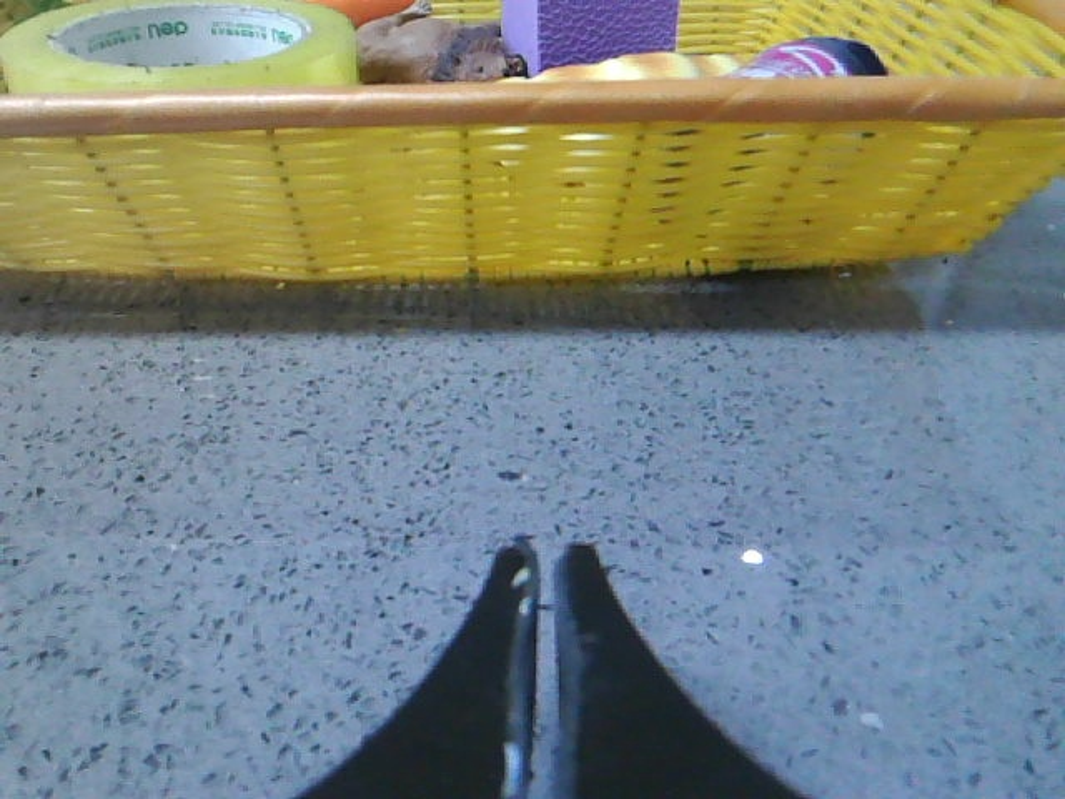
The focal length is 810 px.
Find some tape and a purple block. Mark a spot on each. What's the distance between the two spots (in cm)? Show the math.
Tape: pixel (102, 45), depth ≈ 29.1 cm
Purple block: pixel (549, 32), depth ≈ 32.0 cm
Offset across the image ≈ 16.0 cm
Depth offset = 32.0 - 29.1 = 2.9 cm
Distance = sqrt(offset across the image^2 + depth offset^2) = sqrt(16.0^2 + 2.9^2) = 16.3 cm
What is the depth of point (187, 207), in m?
0.217
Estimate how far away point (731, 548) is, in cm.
18.0
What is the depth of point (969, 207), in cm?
22.8
